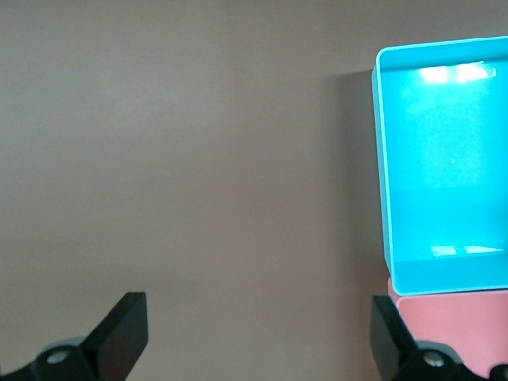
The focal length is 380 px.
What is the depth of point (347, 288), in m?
0.596
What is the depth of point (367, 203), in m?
0.580
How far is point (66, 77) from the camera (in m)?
0.588
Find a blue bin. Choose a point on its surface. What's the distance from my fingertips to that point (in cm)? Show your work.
Where the fingertips would meet: at (262, 303), depth ≈ 16.4 cm
Blue bin: at (476, 114), depth ≈ 55.9 cm
Ahead = object depth − fingertip depth = 55.9 − 16.4 = 39.5 cm
Right of the fingertips ≈ 29.0 cm
Down from the fingertips ≈ -13.4 cm
Distance = √(ahead² + right² + down²) = √(39.5² + 29.0² + (-13.4)²) = 50.8 cm
